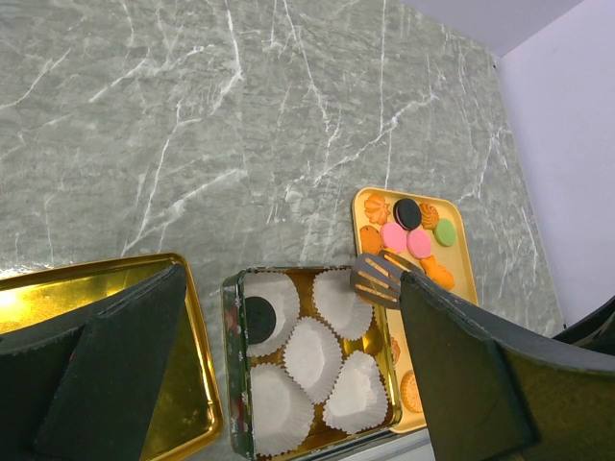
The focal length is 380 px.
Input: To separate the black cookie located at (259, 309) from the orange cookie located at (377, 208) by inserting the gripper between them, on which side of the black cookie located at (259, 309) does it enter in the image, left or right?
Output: right
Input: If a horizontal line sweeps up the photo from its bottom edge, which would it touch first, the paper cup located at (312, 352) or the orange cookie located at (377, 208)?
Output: the paper cup
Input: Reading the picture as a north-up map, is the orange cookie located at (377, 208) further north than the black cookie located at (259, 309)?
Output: yes
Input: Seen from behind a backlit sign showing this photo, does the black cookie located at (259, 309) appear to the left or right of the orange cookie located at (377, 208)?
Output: right
